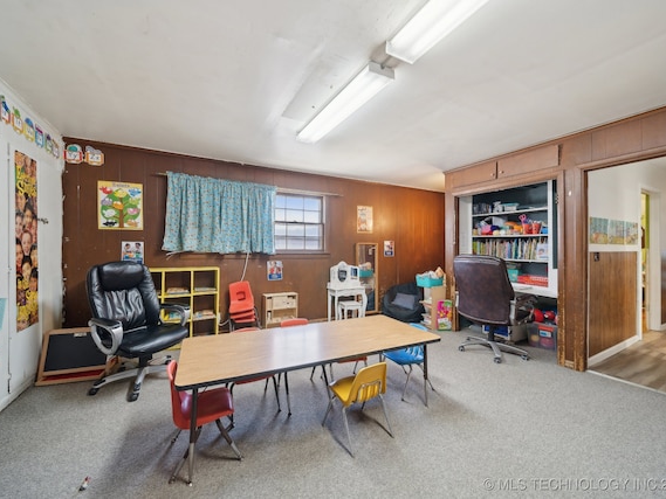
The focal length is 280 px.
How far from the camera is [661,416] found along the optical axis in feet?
7.25

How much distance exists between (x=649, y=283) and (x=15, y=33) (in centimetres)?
750

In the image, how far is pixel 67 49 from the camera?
5.45 ft

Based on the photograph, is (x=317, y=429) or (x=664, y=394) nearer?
(x=317, y=429)

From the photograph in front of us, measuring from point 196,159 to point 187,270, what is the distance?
1.50 meters

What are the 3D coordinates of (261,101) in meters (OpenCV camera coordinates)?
(-0.60, -1.23, 2.29)

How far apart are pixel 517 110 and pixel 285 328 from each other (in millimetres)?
2784

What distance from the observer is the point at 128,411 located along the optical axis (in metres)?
2.09

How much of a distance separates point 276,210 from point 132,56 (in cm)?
276

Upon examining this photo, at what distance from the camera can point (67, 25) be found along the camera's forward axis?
148 cm

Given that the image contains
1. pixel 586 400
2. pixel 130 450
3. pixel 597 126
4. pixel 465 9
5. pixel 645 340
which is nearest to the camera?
pixel 465 9

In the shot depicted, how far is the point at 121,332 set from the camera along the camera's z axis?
2.22 m

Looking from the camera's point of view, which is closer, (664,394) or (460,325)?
(664,394)

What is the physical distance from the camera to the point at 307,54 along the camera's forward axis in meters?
1.75

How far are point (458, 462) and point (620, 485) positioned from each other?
809 mm

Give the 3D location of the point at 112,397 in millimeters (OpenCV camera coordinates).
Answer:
(-1855, 1245, 2274)

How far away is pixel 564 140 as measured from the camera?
3.15m

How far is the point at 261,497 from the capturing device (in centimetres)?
141

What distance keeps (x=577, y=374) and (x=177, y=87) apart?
4.48 m

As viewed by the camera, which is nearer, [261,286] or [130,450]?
[130,450]

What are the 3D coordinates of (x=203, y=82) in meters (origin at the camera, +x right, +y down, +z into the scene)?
(-0.96, -1.24, 2.03)

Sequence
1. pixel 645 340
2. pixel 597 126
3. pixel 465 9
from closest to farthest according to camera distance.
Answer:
pixel 465 9 → pixel 597 126 → pixel 645 340

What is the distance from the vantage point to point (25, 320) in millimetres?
2279
